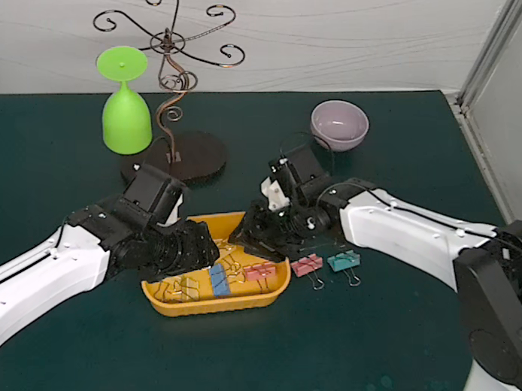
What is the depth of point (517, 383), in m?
0.496
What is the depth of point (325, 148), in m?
1.125
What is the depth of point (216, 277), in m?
0.944
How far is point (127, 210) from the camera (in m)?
0.680
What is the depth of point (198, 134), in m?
1.159
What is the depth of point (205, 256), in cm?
76.6
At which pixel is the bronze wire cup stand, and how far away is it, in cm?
(176, 77), 94.8 cm
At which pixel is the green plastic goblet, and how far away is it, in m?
(127, 125), 0.885 m
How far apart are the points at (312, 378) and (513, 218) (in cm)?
57.0
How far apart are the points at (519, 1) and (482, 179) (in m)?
0.352
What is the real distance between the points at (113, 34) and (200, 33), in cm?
14.0
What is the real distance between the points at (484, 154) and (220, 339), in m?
0.740
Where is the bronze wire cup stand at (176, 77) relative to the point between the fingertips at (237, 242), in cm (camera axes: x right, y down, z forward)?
-10.3, -28.2, 1.6
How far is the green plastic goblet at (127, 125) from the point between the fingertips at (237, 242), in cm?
27.0
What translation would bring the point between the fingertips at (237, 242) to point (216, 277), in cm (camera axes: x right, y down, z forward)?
-3.4, 6.2, 1.3
